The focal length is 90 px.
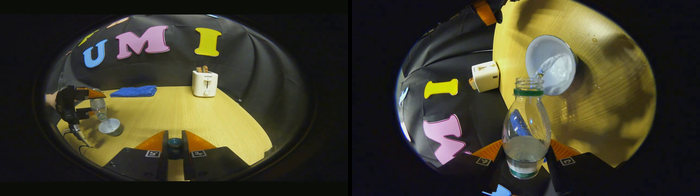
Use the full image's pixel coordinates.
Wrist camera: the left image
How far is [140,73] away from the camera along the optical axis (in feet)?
1.928

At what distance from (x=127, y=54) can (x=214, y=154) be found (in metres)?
0.698

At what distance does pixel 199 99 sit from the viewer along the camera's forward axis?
47.1cm

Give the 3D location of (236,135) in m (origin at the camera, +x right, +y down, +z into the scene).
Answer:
(0.198, 0.129, 0.204)

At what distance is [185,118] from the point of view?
0.319 metres

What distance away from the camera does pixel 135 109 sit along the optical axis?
0.395 metres

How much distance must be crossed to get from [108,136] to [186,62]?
63.8cm

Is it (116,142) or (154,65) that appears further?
(154,65)

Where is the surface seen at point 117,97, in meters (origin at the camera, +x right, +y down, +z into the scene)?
(-0.425, -0.025, 0.548)

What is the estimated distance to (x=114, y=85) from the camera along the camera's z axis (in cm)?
64.8

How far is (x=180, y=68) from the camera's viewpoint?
582mm

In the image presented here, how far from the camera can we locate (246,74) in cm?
53.5

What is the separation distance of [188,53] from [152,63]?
0.854 feet

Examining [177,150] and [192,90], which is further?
[192,90]

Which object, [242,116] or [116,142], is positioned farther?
[242,116]

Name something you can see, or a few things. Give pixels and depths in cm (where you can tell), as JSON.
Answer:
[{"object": "lid", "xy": [175, 145], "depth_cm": 10.2}, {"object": "cup", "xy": [109, 127], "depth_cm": 22.1}, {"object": "bottle", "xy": [99, 108]}]

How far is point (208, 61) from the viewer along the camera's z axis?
1.725 ft

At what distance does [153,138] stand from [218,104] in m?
0.390
